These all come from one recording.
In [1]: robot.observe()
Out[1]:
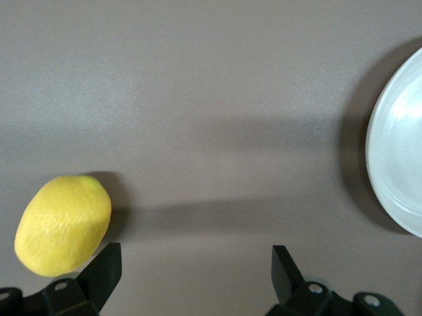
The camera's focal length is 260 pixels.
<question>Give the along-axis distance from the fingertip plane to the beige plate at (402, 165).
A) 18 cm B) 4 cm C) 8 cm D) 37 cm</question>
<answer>C) 8 cm</answer>
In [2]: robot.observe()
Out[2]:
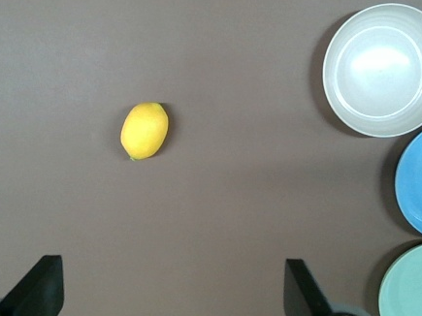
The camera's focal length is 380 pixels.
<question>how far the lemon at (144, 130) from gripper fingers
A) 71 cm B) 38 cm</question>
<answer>B) 38 cm</answer>
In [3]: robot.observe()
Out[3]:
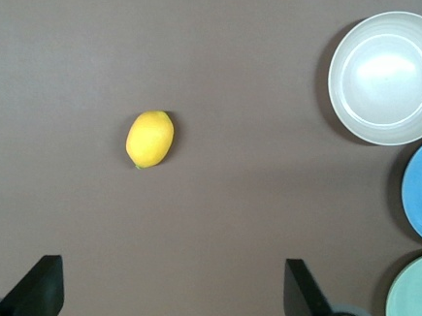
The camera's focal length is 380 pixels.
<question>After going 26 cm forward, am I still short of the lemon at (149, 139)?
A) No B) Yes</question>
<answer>B) Yes</answer>
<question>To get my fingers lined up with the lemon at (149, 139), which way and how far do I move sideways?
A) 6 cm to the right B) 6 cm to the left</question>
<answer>B) 6 cm to the left</answer>
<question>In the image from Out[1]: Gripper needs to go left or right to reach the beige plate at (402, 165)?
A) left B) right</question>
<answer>B) right</answer>
